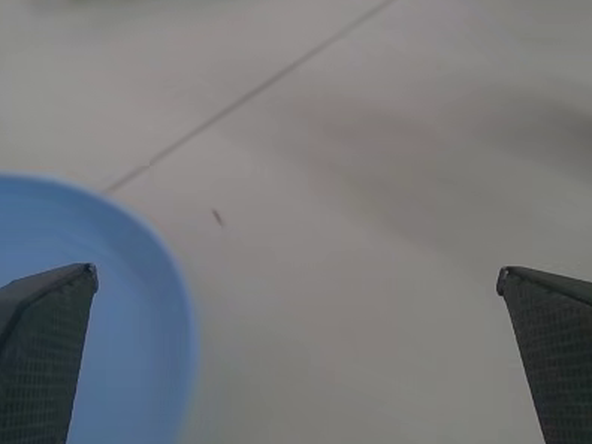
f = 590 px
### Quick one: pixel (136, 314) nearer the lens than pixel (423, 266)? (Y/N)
Y

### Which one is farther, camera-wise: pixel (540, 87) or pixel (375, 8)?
pixel (375, 8)

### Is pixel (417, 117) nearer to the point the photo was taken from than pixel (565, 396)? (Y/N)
N

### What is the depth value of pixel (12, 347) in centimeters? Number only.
6.7

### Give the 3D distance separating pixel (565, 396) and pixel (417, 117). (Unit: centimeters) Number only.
30.8

